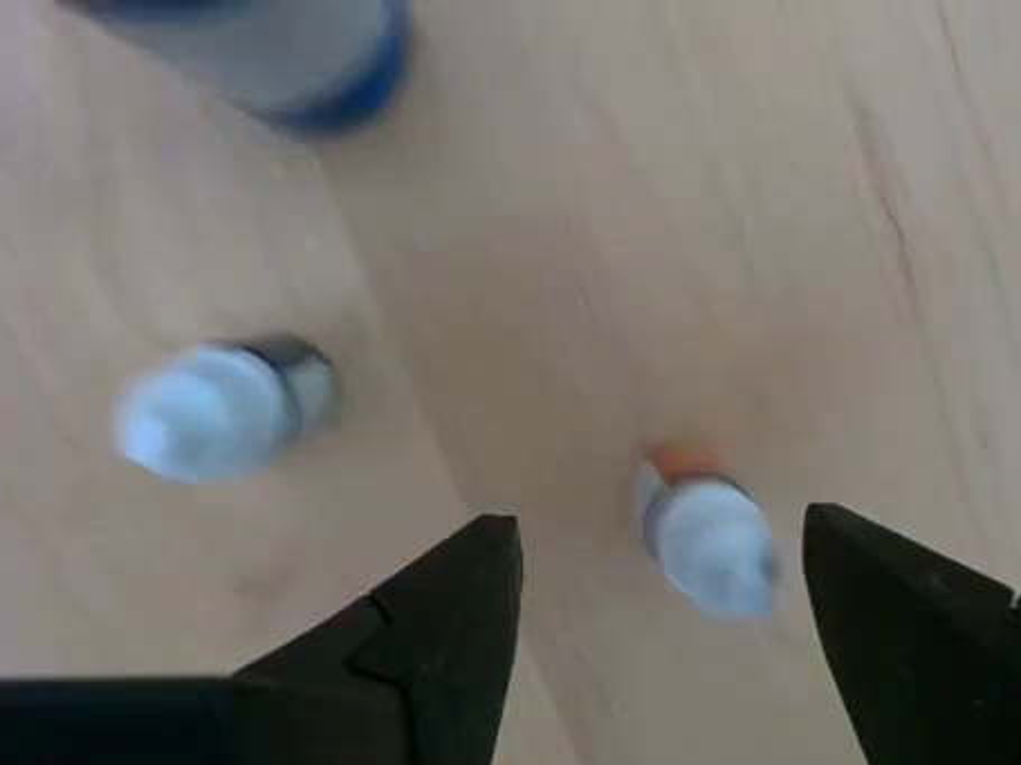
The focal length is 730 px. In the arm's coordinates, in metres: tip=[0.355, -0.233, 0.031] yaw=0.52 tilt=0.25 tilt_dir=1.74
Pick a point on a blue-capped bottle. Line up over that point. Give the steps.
Blue-capped bottle: at (301, 57)
Going straight down, the gripper lands at: (656, 522)
Offset right in the image ≈ -0.047 m
Offset up in the image ≈ 0.064 m
Image right, in the arm's axes = (cos(yaw), sin(yaw)) = (cos(0.52), sin(0.52)) = (0.868, 0.497)
Image up, in the arm's axes = (-sin(yaw), cos(yaw)) = (-0.497, 0.868)
Move = offset right × image right + offset up × image up = -0.047 × (0.868, 0.497) + 0.064 × (-0.497, 0.868) = (-0.073, 0.032) m
New position = tip + move = (0.355, -0.233) + (-0.073, 0.032) = (0.282, -0.201) m
Distance to move = √((-0.073)² + 0.032²) = 0.080 m
Lined up to begin with (within 0.02 m)? 0.080 ≥ 0.02, so no
